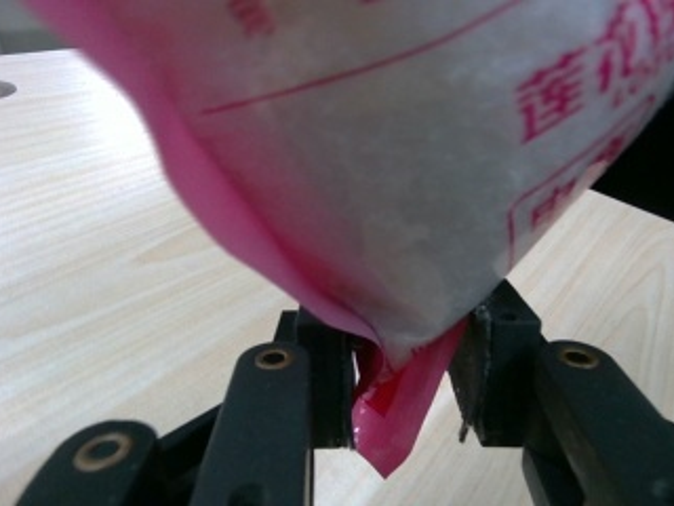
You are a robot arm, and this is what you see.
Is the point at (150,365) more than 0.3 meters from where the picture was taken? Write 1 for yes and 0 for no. 0
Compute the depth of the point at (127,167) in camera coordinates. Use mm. Approximately 276 millimeters
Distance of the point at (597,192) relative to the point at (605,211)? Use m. Approximately 0.022 meters
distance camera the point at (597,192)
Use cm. Approximately 30.3 centimeters
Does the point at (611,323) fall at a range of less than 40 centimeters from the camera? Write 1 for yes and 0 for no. 1
